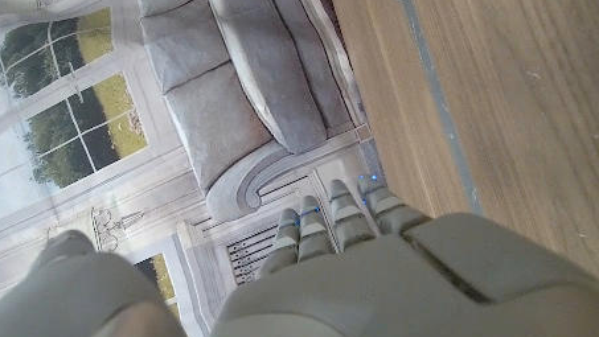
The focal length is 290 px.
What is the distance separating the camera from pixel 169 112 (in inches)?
21.77

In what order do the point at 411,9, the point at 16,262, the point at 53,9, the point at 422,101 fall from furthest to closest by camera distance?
the point at 53,9, the point at 16,262, the point at 422,101, the point at 411,9

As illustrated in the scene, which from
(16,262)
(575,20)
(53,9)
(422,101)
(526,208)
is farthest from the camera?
(53,9)

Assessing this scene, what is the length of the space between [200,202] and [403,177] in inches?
14.06

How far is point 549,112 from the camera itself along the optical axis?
17.4 centimetres

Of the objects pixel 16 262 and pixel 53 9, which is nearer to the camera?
pixel 16 262

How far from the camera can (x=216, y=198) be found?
1.786 feet

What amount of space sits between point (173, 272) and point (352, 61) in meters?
0.489

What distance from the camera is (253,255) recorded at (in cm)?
53.0

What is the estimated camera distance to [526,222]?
0.706 feet

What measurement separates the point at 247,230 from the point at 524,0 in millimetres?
464

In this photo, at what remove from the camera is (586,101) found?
0.501 ft

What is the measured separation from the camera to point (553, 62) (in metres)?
0.164

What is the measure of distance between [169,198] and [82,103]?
0.256 m

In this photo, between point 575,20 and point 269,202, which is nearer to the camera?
point 575,20

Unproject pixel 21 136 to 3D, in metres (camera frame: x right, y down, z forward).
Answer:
(-0.579, -0.061, 0.551)

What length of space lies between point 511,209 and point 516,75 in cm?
8.8

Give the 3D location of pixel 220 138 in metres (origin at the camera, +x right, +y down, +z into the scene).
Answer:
(-0.155, -0.053, 0.553)

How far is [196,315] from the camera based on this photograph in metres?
0.511

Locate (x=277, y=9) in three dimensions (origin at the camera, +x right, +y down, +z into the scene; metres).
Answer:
(-0.049, -0.293, 0.601)

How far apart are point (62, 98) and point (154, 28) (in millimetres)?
228

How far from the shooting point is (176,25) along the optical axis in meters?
0.586

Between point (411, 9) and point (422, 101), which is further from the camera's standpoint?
point (422, 101)
